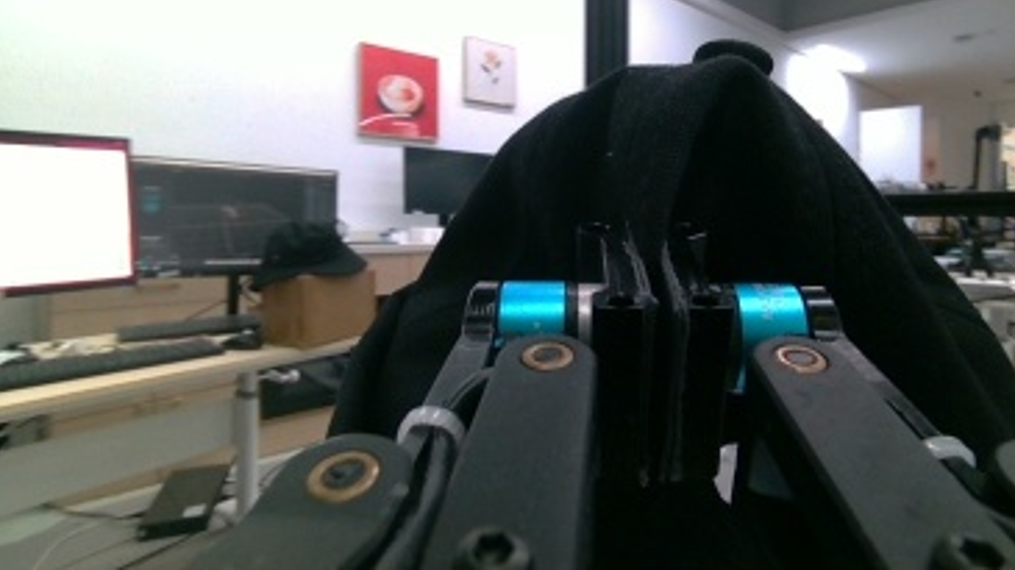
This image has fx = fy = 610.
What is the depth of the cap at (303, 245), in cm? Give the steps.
Physical span ≈ 13.5 cm
Edge pixels: (301, 224), (308, 274)
Span in pixels = sqrt((308 - 301)^2 + (274 - 224)^2) = 50 px
Distance = focal length * physical span / span in pixels = 610 * 13.5 / 50 = 164.7 cm
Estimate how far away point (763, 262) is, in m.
0.115
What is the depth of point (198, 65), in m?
2.700
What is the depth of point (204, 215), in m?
1.687
